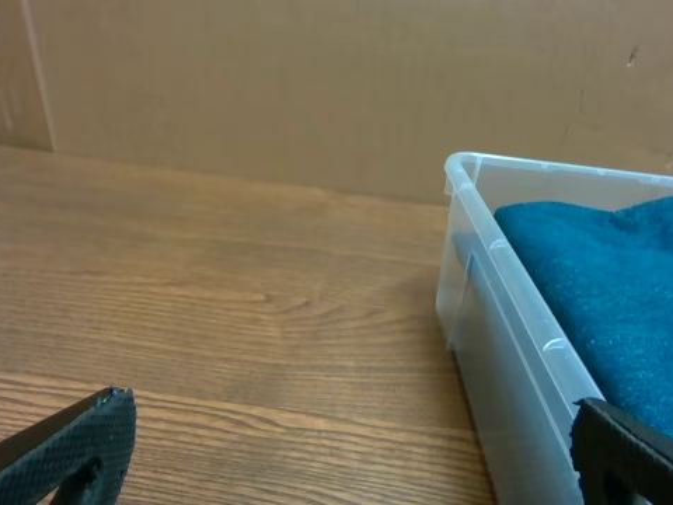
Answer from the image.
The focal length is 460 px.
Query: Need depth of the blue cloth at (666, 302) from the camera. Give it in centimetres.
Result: 22.6 cm
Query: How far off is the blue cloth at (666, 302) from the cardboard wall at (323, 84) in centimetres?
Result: 44.6 cm
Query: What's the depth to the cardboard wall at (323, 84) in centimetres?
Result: 55.9 cm
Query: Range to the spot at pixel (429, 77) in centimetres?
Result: 54.5 cm
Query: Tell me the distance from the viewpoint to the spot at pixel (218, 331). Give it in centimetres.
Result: 35.9 cm
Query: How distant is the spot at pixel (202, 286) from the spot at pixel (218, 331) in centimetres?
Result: 6.3 cm
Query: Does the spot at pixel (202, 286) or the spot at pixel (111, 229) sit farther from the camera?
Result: The spot at pixel (111, 229)
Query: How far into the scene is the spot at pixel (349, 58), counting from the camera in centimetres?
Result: 54.2 cm
